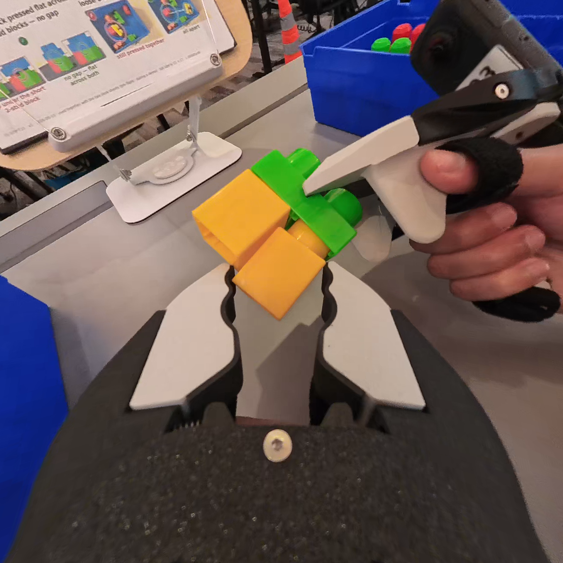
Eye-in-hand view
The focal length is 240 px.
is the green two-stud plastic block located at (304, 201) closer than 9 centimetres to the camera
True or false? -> False
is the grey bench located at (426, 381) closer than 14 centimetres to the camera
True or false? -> True
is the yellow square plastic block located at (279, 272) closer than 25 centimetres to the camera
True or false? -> True
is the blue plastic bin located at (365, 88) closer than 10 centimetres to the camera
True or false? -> False
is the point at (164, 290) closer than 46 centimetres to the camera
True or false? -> True
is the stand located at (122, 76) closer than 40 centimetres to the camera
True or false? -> True
